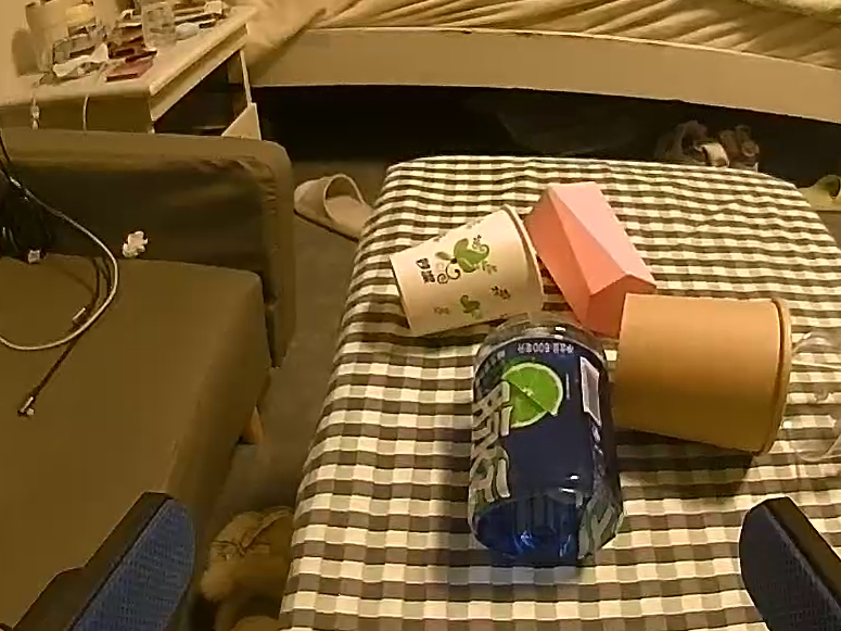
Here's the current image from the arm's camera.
Suppose the white printed paper cup at x=468, y=276 is moved to where the brown paper cup at x=703, y=369 now sits. Which way does it go in the image, left or right?
right

Does the right side of the frame lie nearer to the brown paper cup at x=703, y=369 than the left side does?
yes

